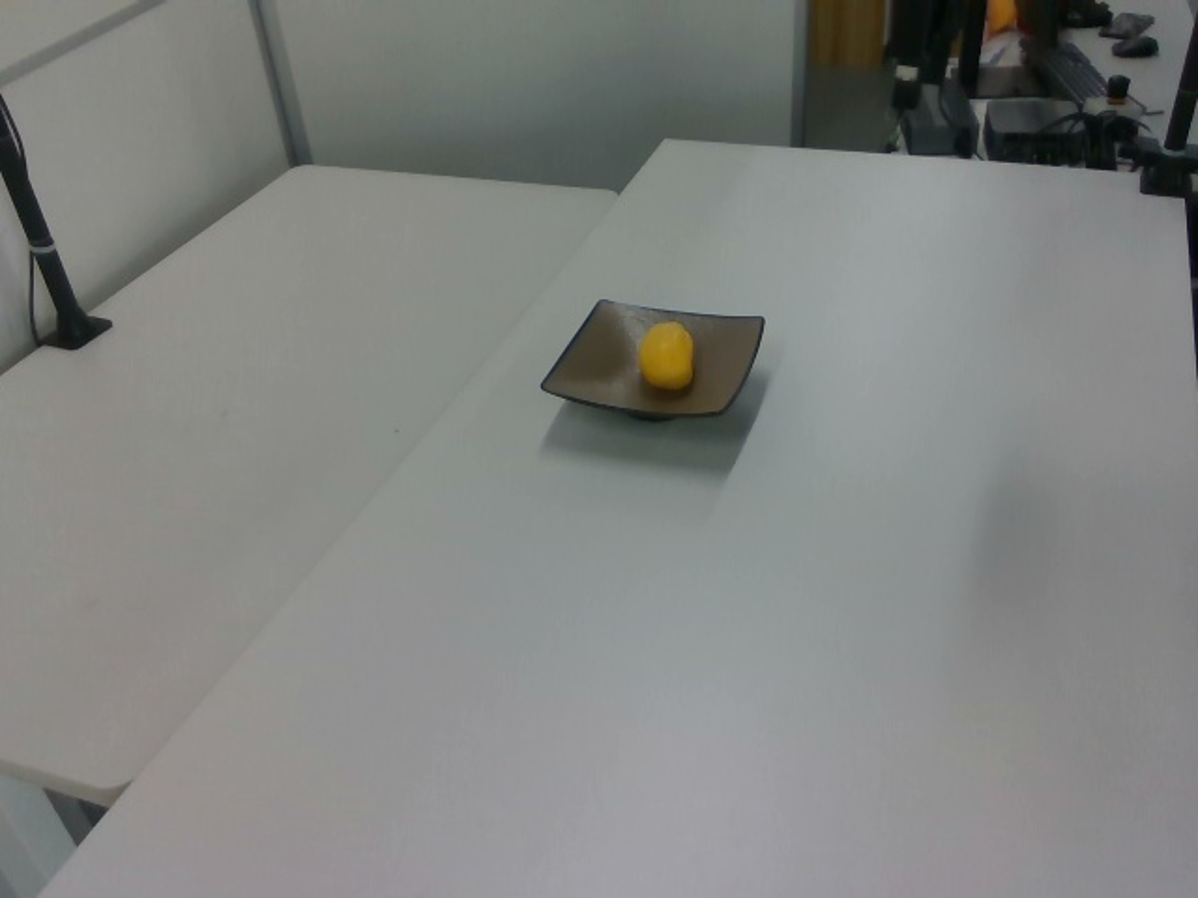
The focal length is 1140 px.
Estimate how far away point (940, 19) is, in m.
0.945
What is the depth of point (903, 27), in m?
0.925
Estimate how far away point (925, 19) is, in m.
0.915
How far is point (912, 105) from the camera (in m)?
0.973
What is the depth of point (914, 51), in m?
0.930
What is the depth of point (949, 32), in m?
1.015
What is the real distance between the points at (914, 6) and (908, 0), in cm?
0.6
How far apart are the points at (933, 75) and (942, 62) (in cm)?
1.4
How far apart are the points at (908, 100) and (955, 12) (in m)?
0.097
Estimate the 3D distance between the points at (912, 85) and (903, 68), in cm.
1.6
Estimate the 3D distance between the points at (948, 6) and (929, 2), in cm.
4.5
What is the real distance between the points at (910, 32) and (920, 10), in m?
0.037
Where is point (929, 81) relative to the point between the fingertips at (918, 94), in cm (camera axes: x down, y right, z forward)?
-2.2, 1.9, 3.2
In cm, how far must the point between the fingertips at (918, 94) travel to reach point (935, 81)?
4.4
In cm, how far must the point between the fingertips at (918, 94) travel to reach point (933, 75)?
4.4
